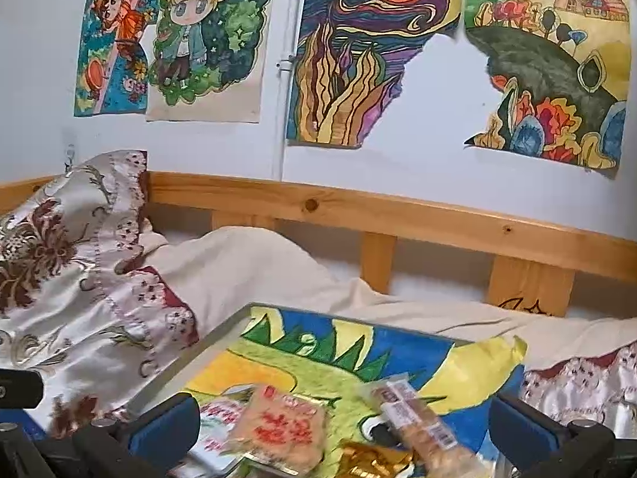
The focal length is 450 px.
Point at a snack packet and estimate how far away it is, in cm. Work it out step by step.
Location: (278, 429)
Edge pixels: (241, 414), (325, 445)
Span in the image = √((325 − 241)² + (445 − 414)²) = 90 px
Physical span ≈ 7.8 cm
Depth = focal length × physical span ÷ span in the image = 450 × 7.8 ÷ 90 = 39.0 cm
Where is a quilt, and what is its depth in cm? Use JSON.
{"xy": [27, 284], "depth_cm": 48.6}
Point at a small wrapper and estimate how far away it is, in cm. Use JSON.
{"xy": [369, 475], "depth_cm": 34.0}
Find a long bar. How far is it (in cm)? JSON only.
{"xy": [429, 436], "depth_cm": 37.2}
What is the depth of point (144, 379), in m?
0.489
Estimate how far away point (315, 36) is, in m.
0.643
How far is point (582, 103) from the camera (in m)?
0.552
